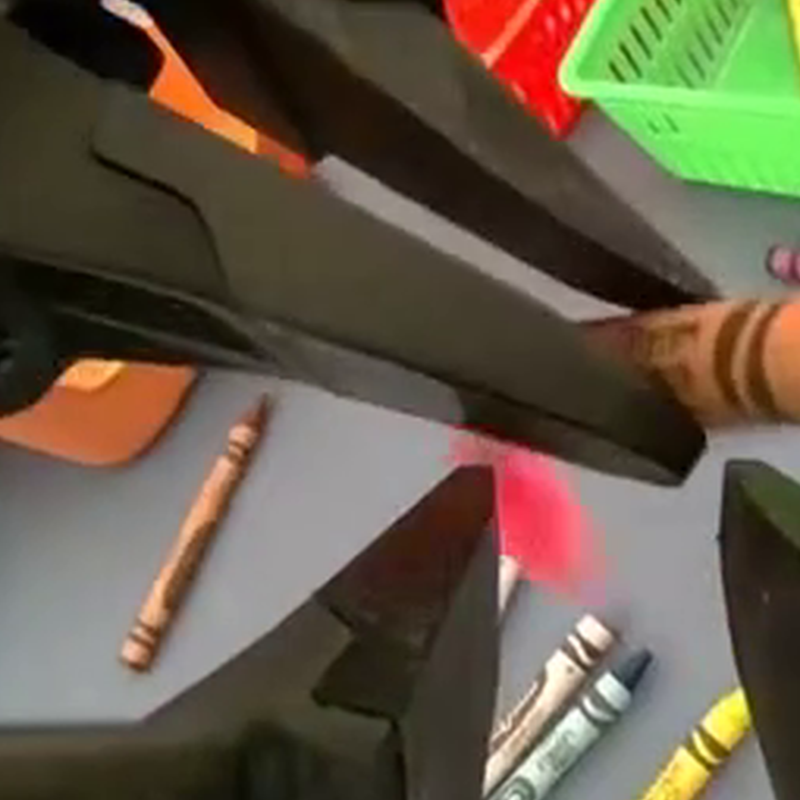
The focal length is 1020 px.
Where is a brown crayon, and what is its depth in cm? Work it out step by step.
Position in the image: (227, 472)
Edges: (132, 665), (262, 397)
Size in the image = √((262 - 132)² + (665 - 397)²) = 298 px
Real size ≈ 9.0 cm
Distance = focal length × real size / size in the image = 1020 × 9.0 / 298 = 30.8 cm
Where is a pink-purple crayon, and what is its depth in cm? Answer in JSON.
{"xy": [798, 265], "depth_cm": 27.3}
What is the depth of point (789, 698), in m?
0.09
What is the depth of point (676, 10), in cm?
30.1
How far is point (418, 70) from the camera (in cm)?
8.2
